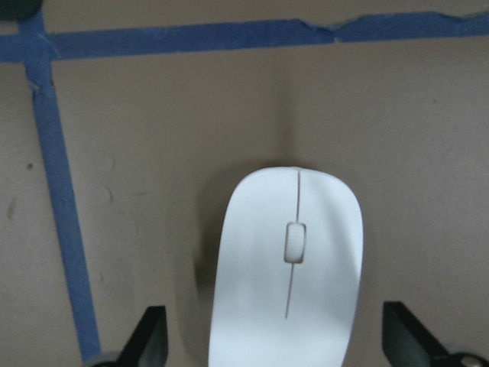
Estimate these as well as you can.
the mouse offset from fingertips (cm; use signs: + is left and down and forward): -0.6, -3.6, -2.0
